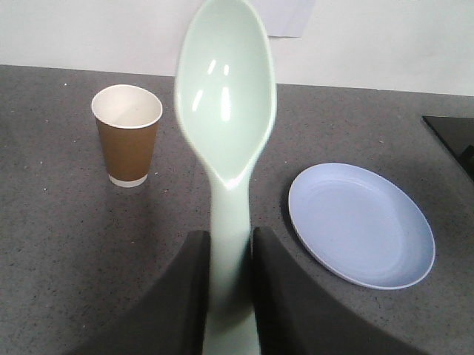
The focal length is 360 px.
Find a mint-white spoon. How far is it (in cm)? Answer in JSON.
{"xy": [227, 97], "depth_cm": 13.4}
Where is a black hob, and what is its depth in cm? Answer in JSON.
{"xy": [454, 140], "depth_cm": 78.5}
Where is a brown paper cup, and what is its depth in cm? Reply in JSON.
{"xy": [127, 134], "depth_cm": 45.3}
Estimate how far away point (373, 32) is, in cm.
77.9
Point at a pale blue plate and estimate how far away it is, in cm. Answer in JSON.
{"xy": [361, 224], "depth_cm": 56.9}
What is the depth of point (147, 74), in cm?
75.8
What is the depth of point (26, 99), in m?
0.637
